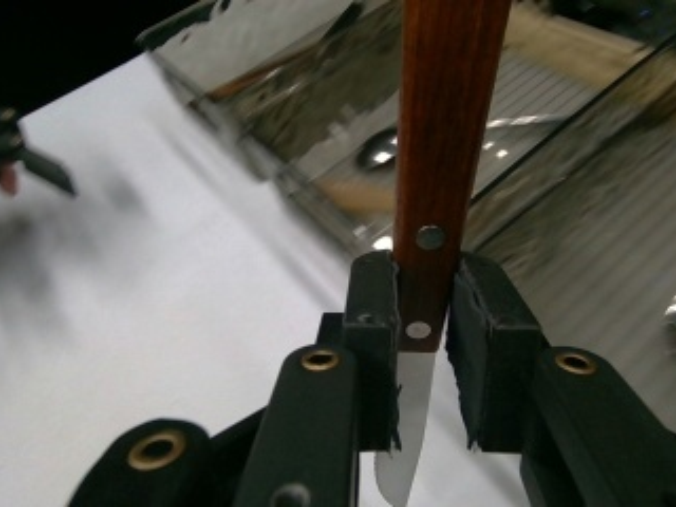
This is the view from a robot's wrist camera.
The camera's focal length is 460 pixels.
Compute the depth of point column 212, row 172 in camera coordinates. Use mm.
392 mm
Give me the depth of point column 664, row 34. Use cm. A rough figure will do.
29 cm
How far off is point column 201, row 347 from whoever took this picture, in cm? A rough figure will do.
29 cm
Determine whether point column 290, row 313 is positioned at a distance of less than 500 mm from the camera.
yes
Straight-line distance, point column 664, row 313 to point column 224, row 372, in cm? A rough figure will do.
25 cm
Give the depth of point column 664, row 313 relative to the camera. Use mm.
232 mm
